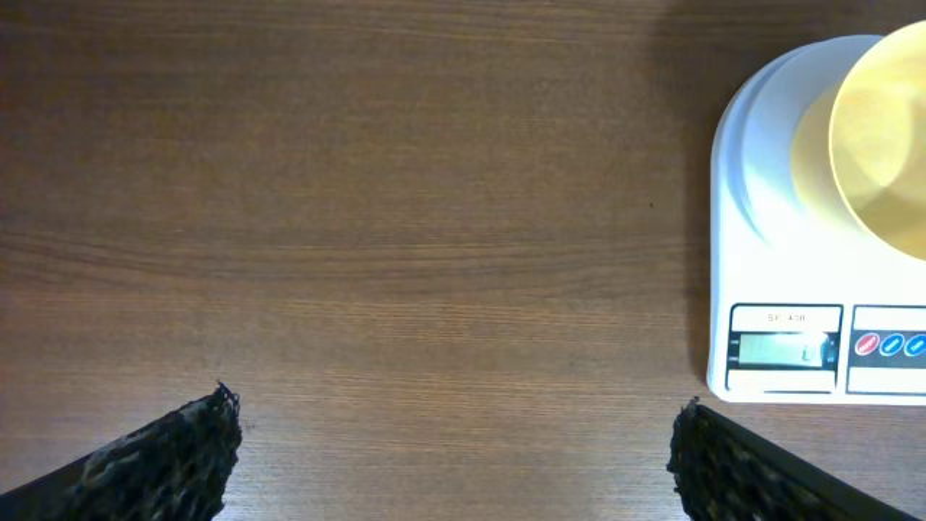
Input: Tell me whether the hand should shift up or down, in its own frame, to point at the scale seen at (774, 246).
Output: down
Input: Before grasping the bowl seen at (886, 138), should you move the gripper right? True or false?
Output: true
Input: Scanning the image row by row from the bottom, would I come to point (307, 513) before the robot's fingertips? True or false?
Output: true
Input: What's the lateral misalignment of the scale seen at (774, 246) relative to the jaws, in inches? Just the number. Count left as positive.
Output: -7.4
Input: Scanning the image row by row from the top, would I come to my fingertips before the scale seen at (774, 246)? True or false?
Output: false
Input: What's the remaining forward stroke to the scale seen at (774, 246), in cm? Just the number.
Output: 18.4
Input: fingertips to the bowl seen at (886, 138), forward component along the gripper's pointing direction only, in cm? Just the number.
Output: 19.8
